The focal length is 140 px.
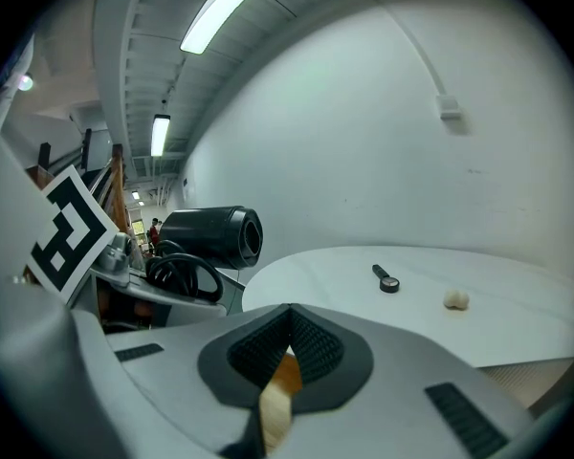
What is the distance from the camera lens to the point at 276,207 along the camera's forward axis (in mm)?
1031

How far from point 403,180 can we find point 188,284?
2.466 ft

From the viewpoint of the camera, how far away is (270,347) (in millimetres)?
75

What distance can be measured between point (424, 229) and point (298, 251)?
0.722 meters

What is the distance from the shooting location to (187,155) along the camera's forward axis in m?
2.393

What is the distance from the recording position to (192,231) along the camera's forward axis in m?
0.135

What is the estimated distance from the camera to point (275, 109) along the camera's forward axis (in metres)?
0.853

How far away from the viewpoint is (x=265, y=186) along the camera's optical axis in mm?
1069

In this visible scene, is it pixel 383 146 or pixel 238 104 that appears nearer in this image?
pixel 383 146

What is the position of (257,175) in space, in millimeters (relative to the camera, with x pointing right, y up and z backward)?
(-233, 431, -1100)

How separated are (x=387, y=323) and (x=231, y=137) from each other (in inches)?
67.40

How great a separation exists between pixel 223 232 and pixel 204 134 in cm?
242.4

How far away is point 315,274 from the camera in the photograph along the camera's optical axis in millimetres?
450

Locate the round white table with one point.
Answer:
(430, 315)

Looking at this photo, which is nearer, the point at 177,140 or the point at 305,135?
the point at 305,135

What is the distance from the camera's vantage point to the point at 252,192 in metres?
1.191

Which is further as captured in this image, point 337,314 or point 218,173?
point 218,173

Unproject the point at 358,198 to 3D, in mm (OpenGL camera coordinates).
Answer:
(345, 152, -650)
